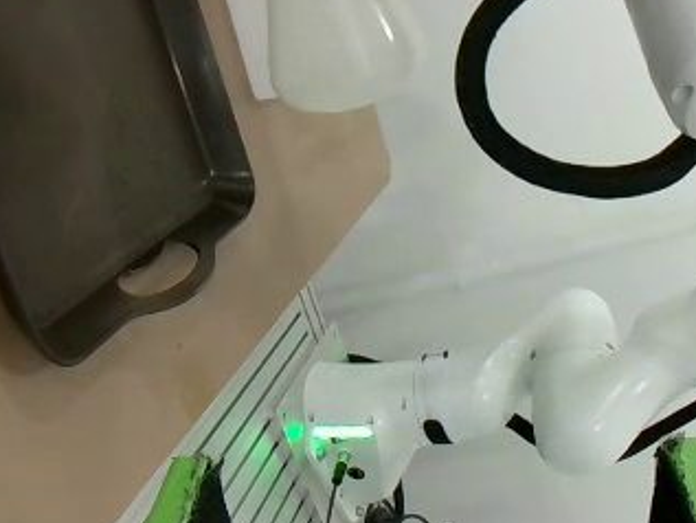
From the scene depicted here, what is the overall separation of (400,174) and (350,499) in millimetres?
977

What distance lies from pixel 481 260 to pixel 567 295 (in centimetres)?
90.4

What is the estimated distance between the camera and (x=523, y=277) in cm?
191.9

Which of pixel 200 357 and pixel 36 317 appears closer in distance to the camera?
pixel 36 317

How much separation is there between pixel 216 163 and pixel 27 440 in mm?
288

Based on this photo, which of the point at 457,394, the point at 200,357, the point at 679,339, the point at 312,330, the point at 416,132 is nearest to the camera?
the point at 200,357

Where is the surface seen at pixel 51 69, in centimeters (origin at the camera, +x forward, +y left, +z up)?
(45.6, 18.3, 11.5)

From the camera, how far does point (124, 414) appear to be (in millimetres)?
471

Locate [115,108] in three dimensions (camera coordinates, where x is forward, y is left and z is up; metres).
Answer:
(0.512, 0.157, 0.100)

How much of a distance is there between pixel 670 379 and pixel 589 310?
168mm

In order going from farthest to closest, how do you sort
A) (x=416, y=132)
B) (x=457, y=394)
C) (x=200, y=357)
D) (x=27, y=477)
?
(x=416, y=132)
(x=457, y=394)
(x=200, y=357)
(x=27, y=477)

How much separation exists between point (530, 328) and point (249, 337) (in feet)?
1.62

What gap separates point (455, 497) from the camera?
208.8 centimetres

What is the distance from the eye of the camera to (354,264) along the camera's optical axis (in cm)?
199.0

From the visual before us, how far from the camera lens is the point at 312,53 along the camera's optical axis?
47.3 centimetres

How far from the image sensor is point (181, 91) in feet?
1.95

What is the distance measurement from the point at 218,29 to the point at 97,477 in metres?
0.40

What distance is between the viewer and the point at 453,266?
1951mm

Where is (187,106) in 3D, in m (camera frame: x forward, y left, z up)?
(0.599, 0.125, 0.118)

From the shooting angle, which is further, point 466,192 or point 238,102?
point 466,192

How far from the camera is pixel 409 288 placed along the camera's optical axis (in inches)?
78.58

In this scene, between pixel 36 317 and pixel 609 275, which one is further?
pixel 609 275

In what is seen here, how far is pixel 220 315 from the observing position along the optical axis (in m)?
0.60
